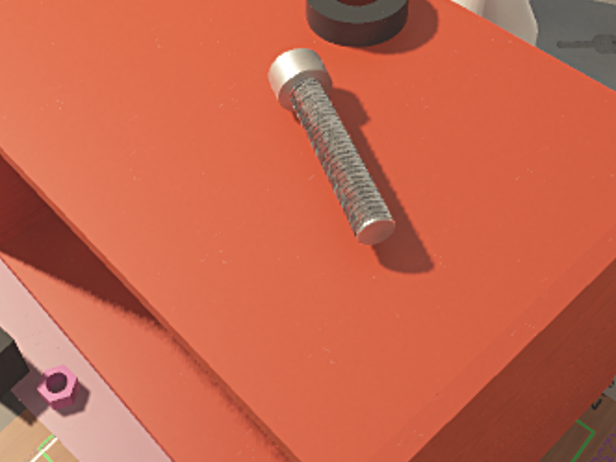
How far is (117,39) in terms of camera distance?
54.0cm

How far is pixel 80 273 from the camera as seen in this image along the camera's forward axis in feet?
2.349

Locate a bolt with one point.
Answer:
[331,141]

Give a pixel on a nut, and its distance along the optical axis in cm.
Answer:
[56, 377], 66.9 cm

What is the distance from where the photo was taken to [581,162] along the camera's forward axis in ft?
1.569

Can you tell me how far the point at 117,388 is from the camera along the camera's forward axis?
65.9 cm

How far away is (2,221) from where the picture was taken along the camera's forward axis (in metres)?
0.717

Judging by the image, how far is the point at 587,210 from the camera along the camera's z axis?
461 mm

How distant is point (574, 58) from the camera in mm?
851
